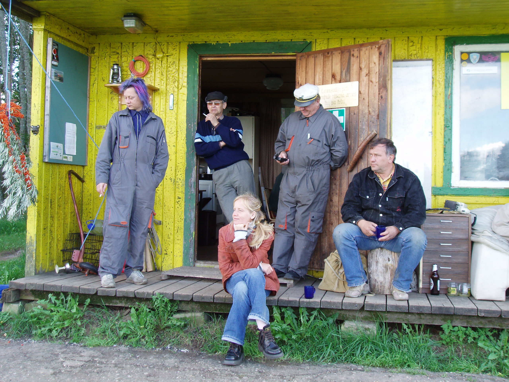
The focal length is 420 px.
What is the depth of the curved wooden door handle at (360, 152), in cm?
383.0
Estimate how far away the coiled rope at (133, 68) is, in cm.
461.7
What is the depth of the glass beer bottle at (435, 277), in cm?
337.3
